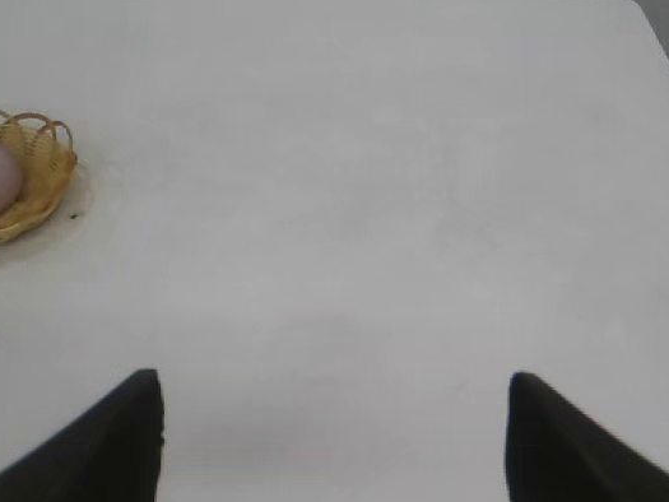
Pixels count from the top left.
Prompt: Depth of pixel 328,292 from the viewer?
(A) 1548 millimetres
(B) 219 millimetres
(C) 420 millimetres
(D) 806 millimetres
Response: (C) 420 millimetres

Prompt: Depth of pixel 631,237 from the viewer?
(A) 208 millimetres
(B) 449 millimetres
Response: (B) 449 millimetres

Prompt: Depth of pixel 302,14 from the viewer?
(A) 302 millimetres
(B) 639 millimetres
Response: (B) 639 millimetres

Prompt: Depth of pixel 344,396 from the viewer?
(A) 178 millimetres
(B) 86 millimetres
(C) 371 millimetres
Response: (C) 371 millimetres

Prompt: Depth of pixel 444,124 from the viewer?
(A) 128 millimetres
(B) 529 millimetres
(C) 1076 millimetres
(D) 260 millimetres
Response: (B) 529 millimetres

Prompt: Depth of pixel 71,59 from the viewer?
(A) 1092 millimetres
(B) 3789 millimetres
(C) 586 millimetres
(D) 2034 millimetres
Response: (C) 586 millimetres

